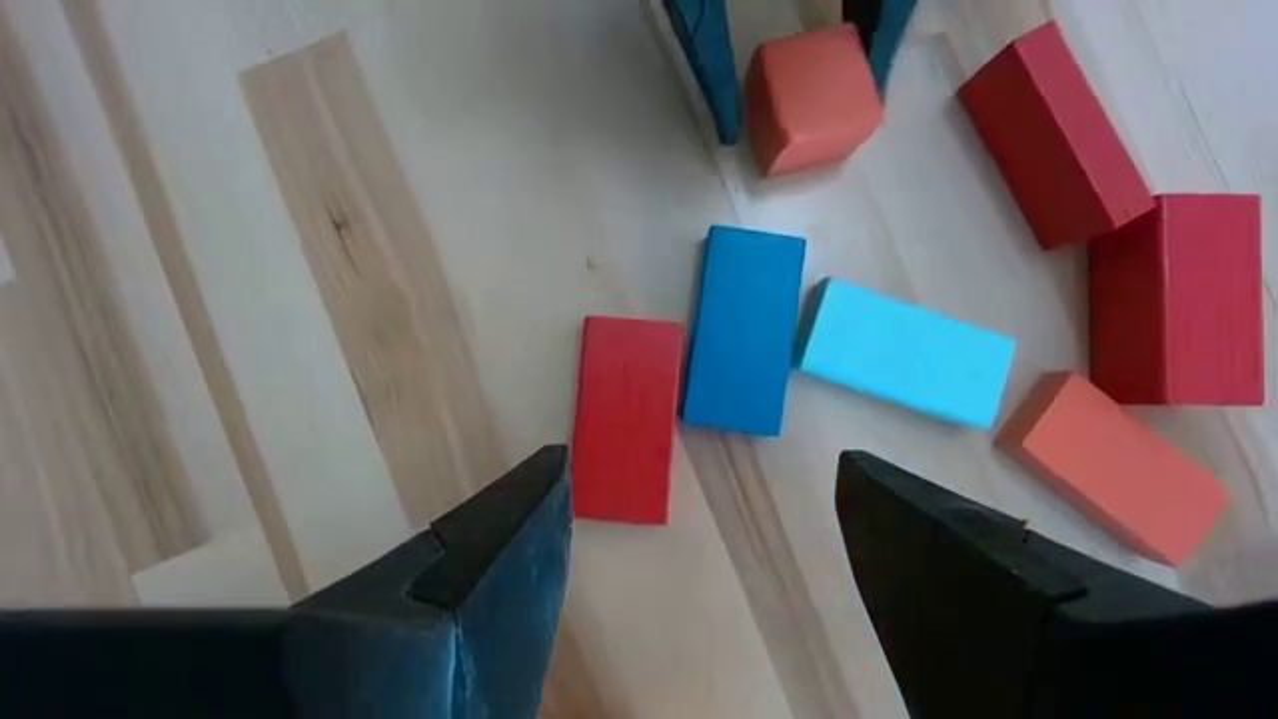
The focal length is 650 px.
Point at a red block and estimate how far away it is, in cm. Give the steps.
Location: (1031, 102)
Edges: (1002, 52), (1103, 233)
Apparent span = sqrt((1103 - 1002)**2 + (233 - 52)**2) = 207 px
Actual span ~ 6.0 cm
Distance = focal length * actual span / apparent span = 650 * 6.0 / 207 = 18.8 cm
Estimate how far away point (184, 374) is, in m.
0.205
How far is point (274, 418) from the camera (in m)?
0.205
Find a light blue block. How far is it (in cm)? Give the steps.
Location: (907, 356)
Edges: (812, 323), (1004, 387)
Apparent span = sqrt((1004 - 812)**2 + (387 - 323)**2) = 202 px
Actual span ~ 6.0 cm
Distance = focal length * actual span / apparent span = 650 * 6.0 / 202 = 19.3 cm
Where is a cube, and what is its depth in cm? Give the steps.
Location: (1173, 268)
Edges: (1177, 194), (1177, 404)
Apparent span = 404 - 194 = 210 px
Actual span ~ 5.8 cm
Distance = focal length * actual span / apparent span = 650 * 5.8 / 210 = 18.0 cm
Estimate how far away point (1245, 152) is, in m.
0.209
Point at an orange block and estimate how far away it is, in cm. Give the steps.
Location: (1081, 442)
Edges: (1025, 401), (1204, 535)
Apparent span = sqrt((1204 - 1025)**2 + (535 - 401)**2) = 224 px
Actual span ~ 6.4 cm
Distance = focal length * actual span / apparent span = 650 * 6.4 / 224 = 18.6 cm
